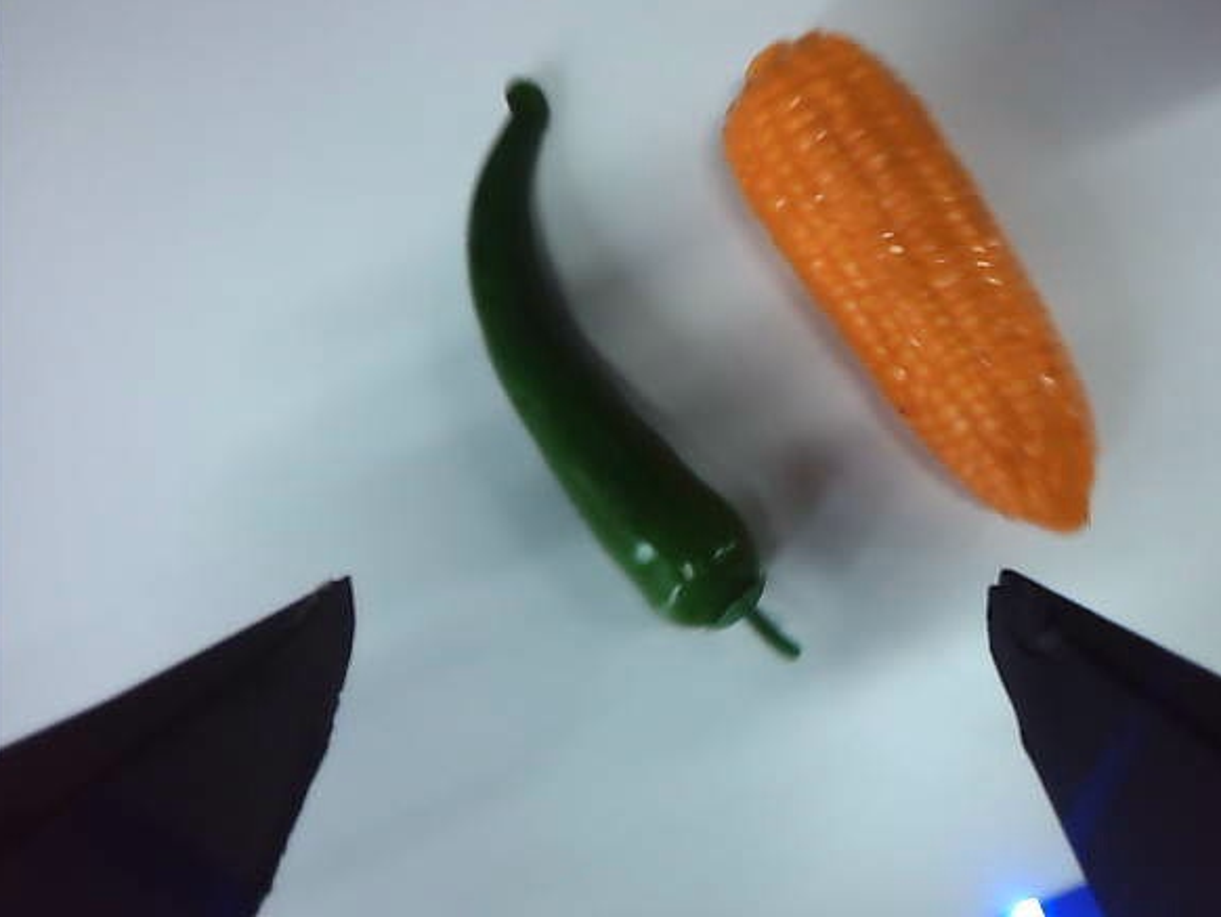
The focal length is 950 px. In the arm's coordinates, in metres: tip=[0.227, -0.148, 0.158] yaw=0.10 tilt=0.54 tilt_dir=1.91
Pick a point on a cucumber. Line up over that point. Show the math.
Cucumber: pixel (596, 414)
Going straight down, the gripper lands at: (733, 591)
Gap right in the image ≈ -0.033 m
Gap up in the image ≈ 0.043 m
Image right, in the arm's axes = (cos(yaw), sin(yaw)) = (cos(0.10), sin(0.10)) = (0.995, 0.100)
Image up, in the arm's axes = (-sin(yaw), cos(yaw)) = (-0.100, 0.995)
Move = gap right × image right + gap up × image up = -0.033 × (0.995, 0.100) + 0.043 × (-0.100, 0.995) = (-0.037, 0.039) m
New position = tip + move = (0.227, -0.148) + (-0.037, 0.039) = (0.190, -0.109) m
Distance to move = √((-0.037)² + 0.039²) = 0.054 m
Already lined up (within 0.02 m)? 0.054 ≥ 0.02, so no
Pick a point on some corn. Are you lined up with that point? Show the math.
Corn: pixel (911, 286)
Going straight down, the gripper lands at: (733, 591)
Gap right in the image ≈ 0.043 m
Gap up in the image ≈ 0.069 m
Image right, in the arm's axes = (cos(yaw), sin(yaw)) = (cos(0.10), sin(0.10)) = (0.995, 0.100)
Image up, in the arm's axes = (-sin(yaw), cos(yaw)) = (-0.100, 0.995)
Move = gap right × image right + gap up × image up = 0.043 × (0.995, 0.100) + 0.069 × (-0.100, 0.995) = (0.036, 0.073) m
New position = tip + move = (0.227, -0.148) + (0.036, 0.073) = (0.263, -0.075) m
Distance to move = √(0.036² + 0.073²) = 0.081 m
Lined up (within 0.02 m)? 0.081 ≥ 0.02, so no
